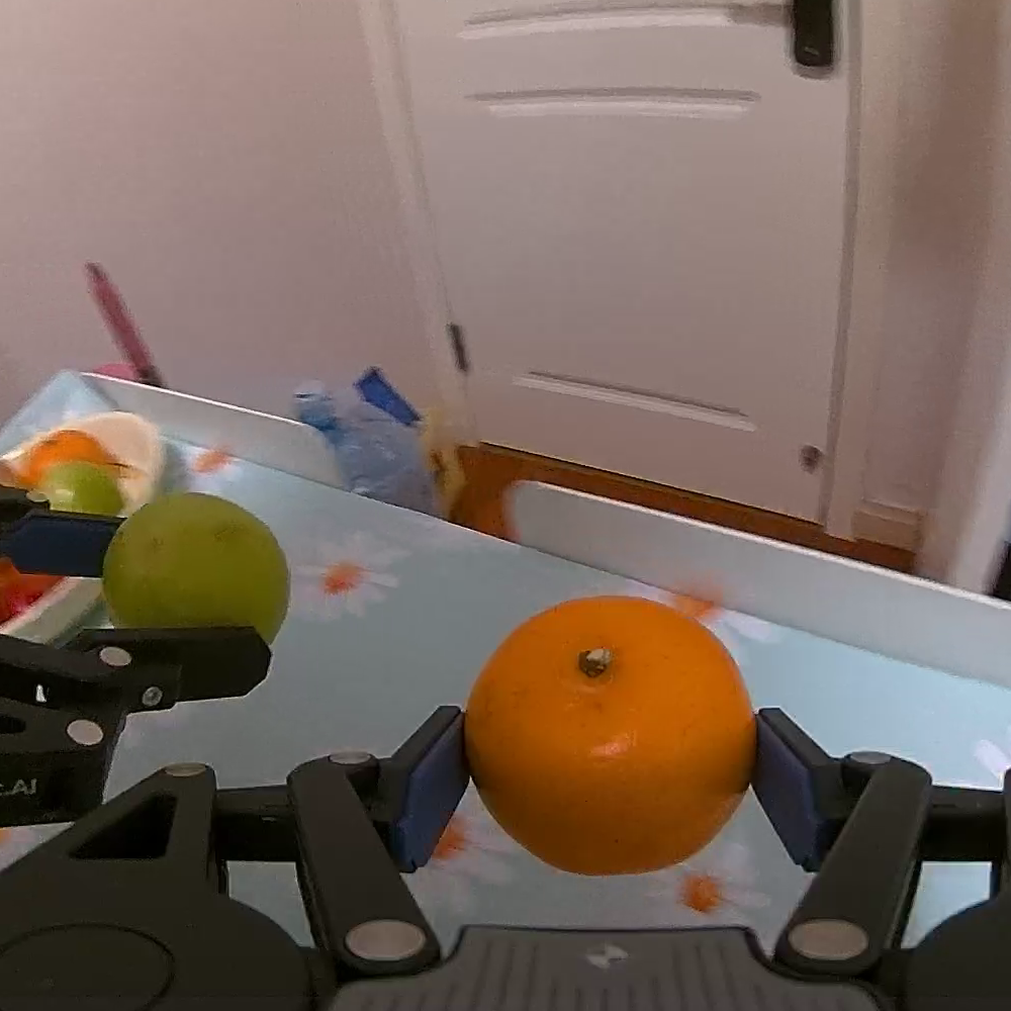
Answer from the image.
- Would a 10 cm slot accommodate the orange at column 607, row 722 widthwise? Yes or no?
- yes
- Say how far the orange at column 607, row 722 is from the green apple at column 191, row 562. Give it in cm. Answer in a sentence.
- The distance is about 11.3 cm.
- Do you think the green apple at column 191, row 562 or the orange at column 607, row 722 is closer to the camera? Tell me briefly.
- Going with the orange.
